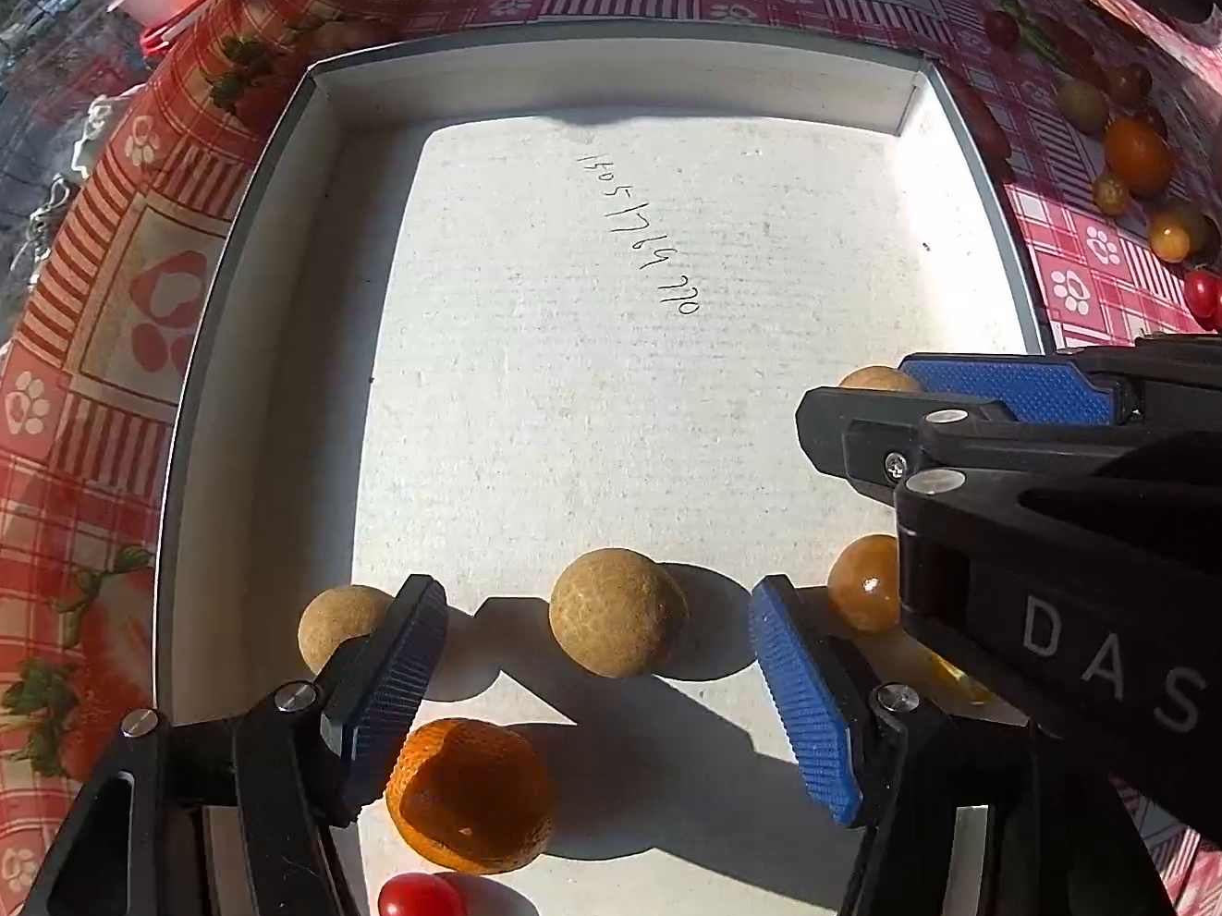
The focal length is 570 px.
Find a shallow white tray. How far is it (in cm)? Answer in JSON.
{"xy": [460, 370], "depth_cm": 14.7}
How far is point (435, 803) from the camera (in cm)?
9.0
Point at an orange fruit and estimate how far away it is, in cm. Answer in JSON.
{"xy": [470, 787], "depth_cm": 9.3}
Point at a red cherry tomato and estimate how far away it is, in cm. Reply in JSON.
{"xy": [419, 908], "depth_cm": 9.5}
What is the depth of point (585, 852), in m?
0.112
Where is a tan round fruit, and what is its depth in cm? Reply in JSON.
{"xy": [619, 612], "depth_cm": 10.7}
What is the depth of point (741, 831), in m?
0.112
